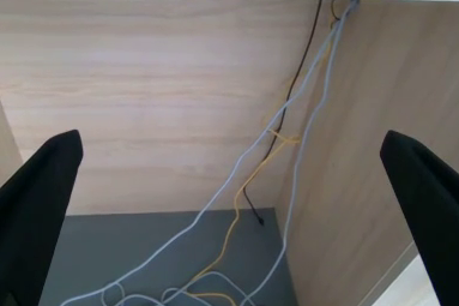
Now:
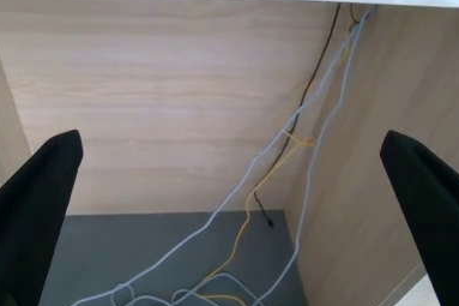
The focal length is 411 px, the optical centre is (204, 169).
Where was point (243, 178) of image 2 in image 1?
[232, 176]
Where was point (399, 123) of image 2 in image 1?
[380, 118]
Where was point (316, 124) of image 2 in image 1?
[303, 121]
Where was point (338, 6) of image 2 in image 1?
[319, 3]
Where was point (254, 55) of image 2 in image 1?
[238, 54]
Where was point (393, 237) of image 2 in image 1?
[375, 231]
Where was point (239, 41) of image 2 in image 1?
[222, 39]
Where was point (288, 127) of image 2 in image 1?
[273, 125]
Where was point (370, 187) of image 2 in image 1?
[354, 183]
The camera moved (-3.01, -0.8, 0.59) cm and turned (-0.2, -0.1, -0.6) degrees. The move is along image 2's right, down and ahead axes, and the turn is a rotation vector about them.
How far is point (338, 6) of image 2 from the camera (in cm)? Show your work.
In image 1: (319, 3)
Lens distortion: small
Without the rotation = (319, 3) rotated by (0.2, 0.1, 0.6) degrees = (322, 2)
Shift in x = 322 - 338 = -16 px
Pixels from centre = 322 - 204 = 118 px
Depth = (focal length * move right - pixels from centre * move ahead) / shift = (411 * (-3.01) - 118 * 0.59) / (-16) = (-1237.11 - 69.62) / (-16) = -1306.73 / (-16) = 81.7 cm
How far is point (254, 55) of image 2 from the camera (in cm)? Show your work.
In image 1: (238, 54)
Lens distortion: small
Without the rotation = (238, 54) rotated by (0.2, 0.1, 0.6) degrees = (240, 53)
Shift in x = 240 - 254 = -14 px
Pixels from centre = 240 - 204 = 36 px
Depth = (focal length * move right - pixels from centre * move ahead) / shift = (411 * (-3.01) - 36 * 0.59) / (-14) = (-1237.11 - 21.24) / (-14) = -1258.35 / (-14) = 89.9 cm
